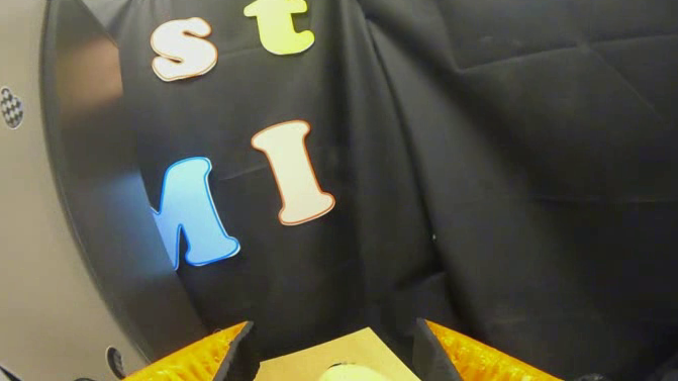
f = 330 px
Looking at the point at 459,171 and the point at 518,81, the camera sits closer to the point at 518,81.
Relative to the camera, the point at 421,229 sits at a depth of 89.3 cm.
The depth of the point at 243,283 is 80.9 cm.
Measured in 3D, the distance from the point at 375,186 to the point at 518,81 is 51.6 cm.
